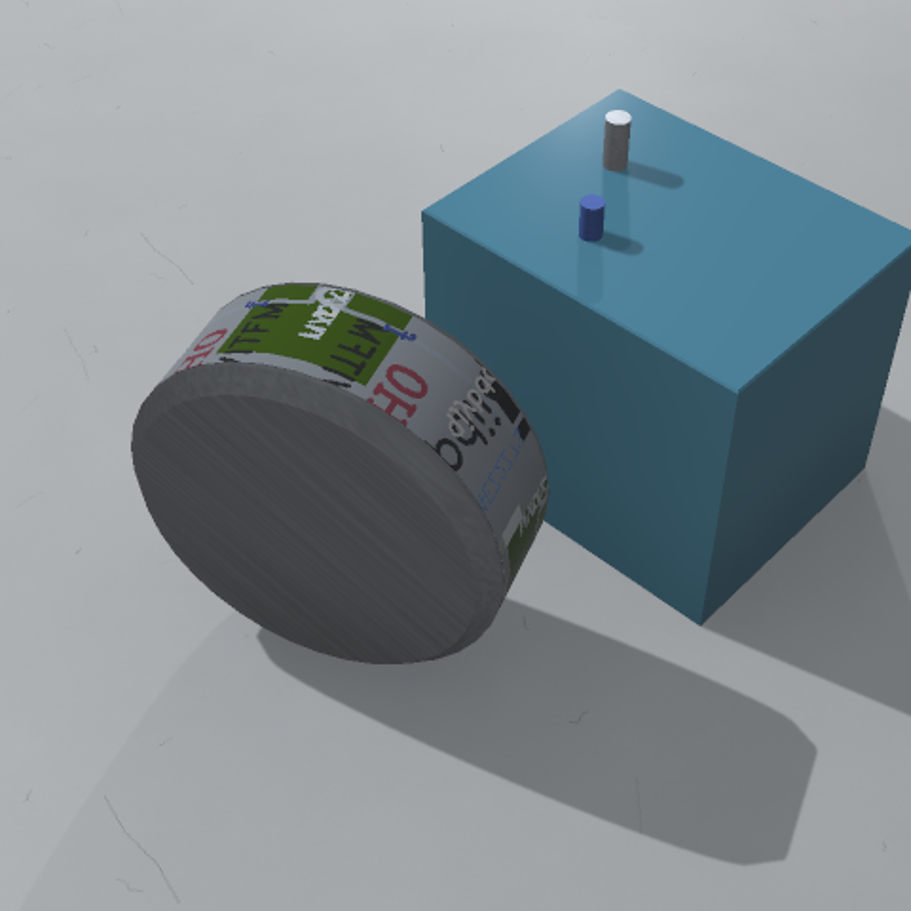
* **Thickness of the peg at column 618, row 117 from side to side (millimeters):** 6 millimetres
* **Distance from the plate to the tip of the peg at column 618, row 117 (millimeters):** 13 millimetres
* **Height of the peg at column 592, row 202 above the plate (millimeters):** 9 millimetres
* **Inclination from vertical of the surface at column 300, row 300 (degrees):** 76 deg
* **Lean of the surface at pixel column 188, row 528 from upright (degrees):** 0 deg
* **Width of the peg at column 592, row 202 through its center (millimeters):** 5 millimetres
